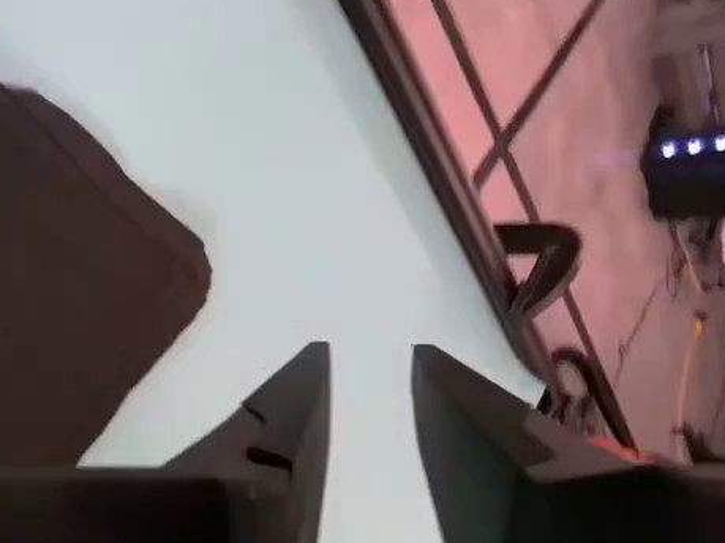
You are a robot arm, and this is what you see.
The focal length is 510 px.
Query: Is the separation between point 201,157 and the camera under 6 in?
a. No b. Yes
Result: a.
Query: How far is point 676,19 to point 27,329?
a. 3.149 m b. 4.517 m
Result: a.
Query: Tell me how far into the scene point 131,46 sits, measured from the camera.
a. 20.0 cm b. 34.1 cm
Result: a.
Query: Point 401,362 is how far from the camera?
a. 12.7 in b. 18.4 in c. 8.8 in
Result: a.
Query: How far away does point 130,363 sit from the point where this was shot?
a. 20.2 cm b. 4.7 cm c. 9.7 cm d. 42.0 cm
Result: a.
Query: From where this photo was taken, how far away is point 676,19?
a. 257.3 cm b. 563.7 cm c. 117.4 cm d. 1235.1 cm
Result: a.
